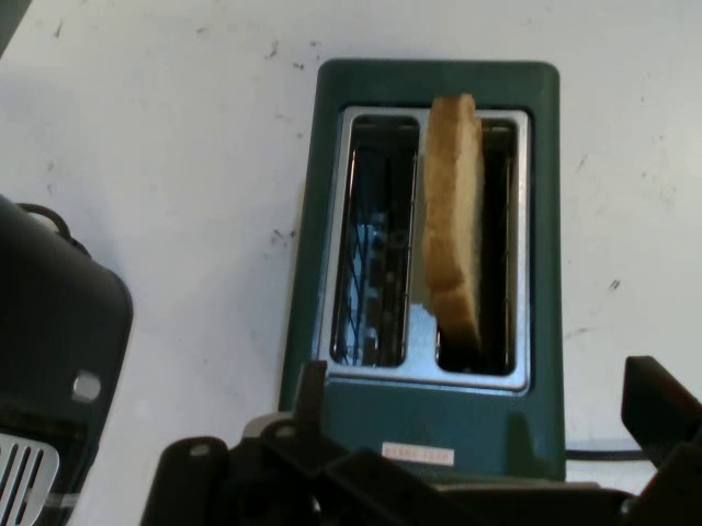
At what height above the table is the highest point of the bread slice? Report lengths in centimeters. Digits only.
21.0
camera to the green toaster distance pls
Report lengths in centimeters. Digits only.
38.0
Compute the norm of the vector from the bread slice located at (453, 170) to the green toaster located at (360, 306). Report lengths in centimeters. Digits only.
13.3
